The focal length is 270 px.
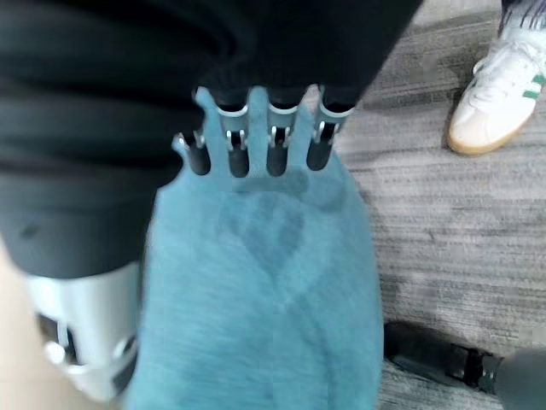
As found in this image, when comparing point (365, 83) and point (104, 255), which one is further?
point (365, 83)

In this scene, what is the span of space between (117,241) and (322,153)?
0.116m

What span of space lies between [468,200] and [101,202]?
1.750 ft

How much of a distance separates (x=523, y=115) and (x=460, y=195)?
14.8cm

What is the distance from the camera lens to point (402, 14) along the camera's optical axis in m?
0.065

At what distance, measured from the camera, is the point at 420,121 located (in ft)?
1.684

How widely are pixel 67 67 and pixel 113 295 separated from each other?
48 millimetres

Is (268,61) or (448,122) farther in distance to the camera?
(448,122)

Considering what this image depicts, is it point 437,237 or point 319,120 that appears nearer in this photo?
point 319,120

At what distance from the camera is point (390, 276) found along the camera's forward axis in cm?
44.3

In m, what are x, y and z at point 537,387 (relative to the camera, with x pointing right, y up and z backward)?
(0.246, -0.150, -0.232)

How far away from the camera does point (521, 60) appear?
400 mm

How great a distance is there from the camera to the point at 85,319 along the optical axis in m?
0.063

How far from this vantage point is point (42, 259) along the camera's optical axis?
0.056 metres

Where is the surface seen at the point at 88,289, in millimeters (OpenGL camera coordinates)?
(-39, -16, -62)

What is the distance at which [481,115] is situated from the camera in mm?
430

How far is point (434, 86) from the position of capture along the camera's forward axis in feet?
1.732

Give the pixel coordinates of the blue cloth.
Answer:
(264,281)
